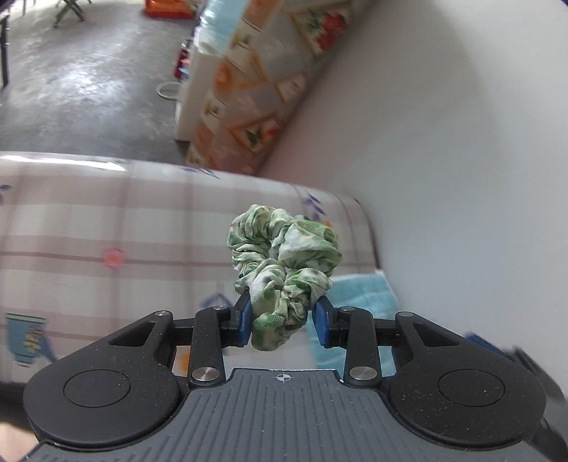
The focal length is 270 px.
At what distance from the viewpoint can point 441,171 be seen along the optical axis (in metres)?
0.286

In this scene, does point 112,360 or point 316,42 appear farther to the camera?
point 316,42

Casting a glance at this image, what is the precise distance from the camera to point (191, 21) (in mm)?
1324

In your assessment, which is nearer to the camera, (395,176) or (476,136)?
(476,136)

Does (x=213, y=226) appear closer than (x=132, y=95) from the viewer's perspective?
Yes

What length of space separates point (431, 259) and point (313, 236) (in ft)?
0.771

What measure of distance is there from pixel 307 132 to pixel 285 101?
0.084 metres

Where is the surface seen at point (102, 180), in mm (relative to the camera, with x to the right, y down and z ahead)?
(-197, -59, 233)

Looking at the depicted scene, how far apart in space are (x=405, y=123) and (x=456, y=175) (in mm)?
115

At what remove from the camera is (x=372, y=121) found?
0.385 metres

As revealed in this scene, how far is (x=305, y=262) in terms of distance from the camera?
0.136m

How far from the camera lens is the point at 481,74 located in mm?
214

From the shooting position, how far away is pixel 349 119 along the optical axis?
43.2 cm

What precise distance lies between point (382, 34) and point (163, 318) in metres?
0.512

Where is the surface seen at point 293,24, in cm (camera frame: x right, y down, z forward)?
(1.4, -34.6, 33.8)

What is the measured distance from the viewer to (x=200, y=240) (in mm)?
260

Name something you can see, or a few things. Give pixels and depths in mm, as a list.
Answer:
- white wall [462,178]: 260 mm
- blue cloth [362,295]: 289 mm
- worktop [107,242]: 213 mm
- green scrunchie [284,274]: 132 mm

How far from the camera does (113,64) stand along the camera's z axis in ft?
2.791
